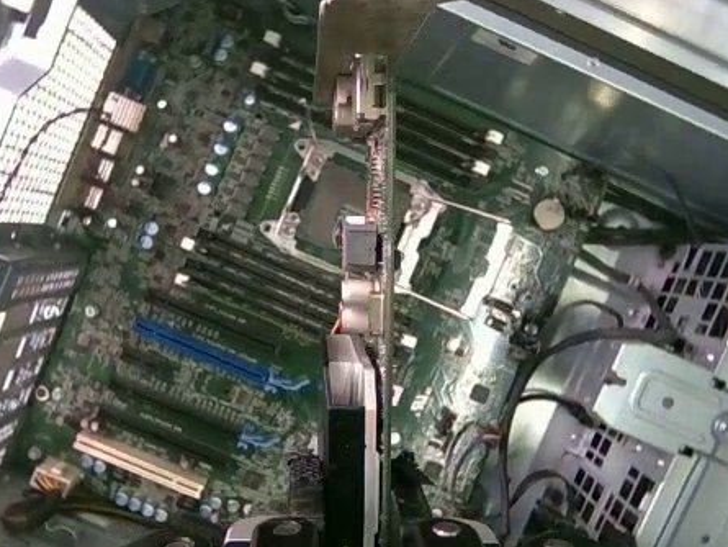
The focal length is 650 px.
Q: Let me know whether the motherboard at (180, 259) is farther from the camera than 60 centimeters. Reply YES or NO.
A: NO
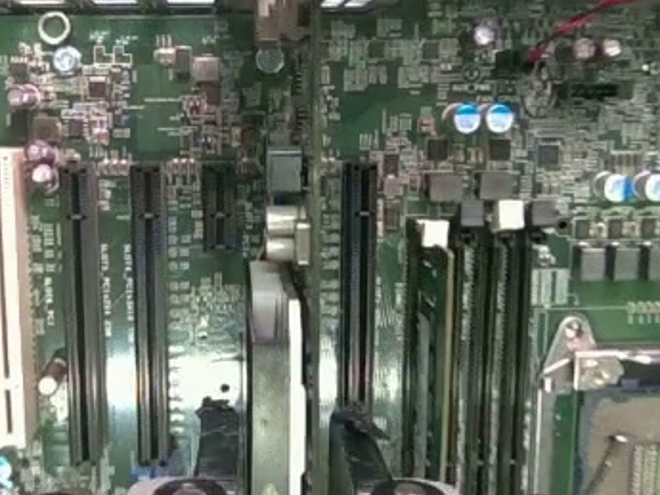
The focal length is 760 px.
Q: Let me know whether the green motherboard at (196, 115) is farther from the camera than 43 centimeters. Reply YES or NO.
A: NO
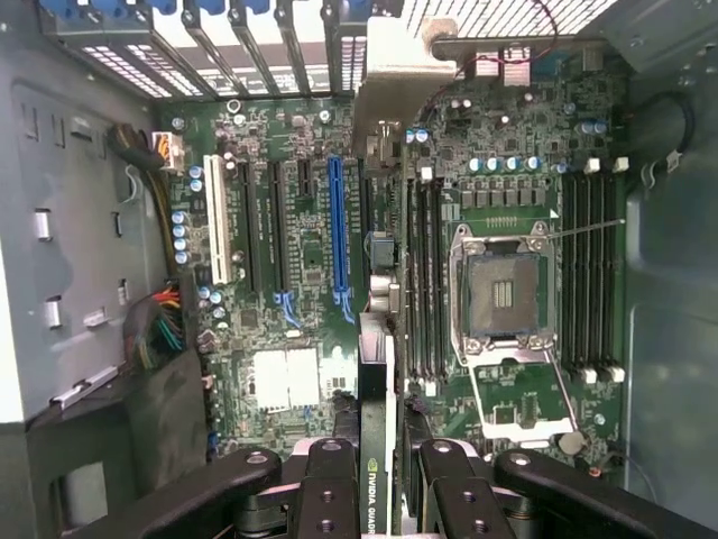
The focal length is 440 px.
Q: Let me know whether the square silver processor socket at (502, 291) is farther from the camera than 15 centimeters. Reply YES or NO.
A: YES
